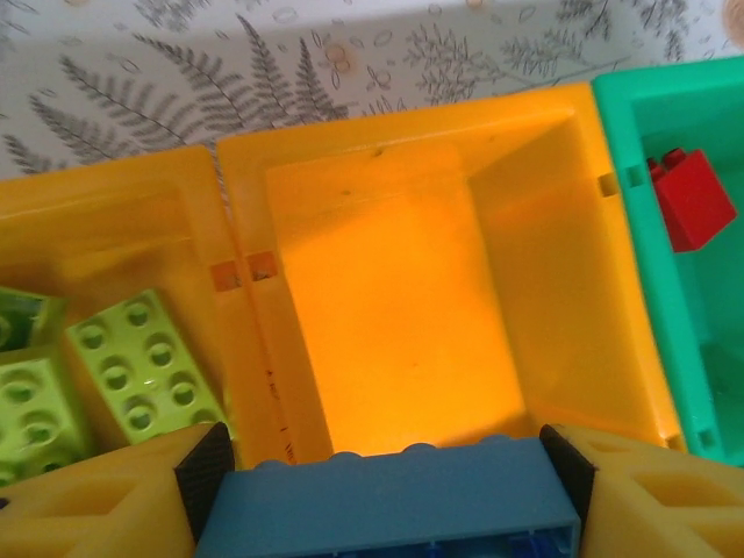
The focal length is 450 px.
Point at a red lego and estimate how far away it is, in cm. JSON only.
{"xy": [695, 206], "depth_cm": 21.0}
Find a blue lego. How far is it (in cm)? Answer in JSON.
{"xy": [489, 499], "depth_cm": 7.9}
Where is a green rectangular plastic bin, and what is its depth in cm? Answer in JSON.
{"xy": [657, 111], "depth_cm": 17.1}
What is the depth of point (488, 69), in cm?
22.5
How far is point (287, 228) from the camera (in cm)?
19.3
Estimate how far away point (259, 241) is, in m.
0.118
